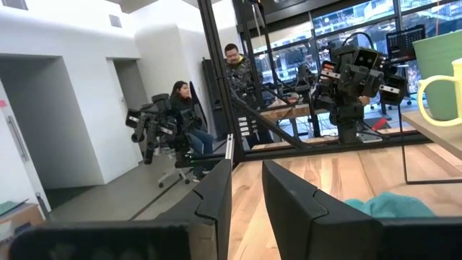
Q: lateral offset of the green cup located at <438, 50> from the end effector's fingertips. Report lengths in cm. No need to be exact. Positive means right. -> 27
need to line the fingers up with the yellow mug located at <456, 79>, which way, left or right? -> right
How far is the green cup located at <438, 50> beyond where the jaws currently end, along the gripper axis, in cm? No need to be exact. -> 23
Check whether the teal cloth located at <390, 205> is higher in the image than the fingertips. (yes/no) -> no
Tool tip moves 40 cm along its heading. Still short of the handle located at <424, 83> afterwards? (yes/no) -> no
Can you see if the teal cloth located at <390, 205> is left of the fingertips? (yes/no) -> no
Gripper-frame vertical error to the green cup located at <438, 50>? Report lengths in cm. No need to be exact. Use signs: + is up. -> 4
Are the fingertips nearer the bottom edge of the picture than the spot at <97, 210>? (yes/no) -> no
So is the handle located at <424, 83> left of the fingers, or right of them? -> right
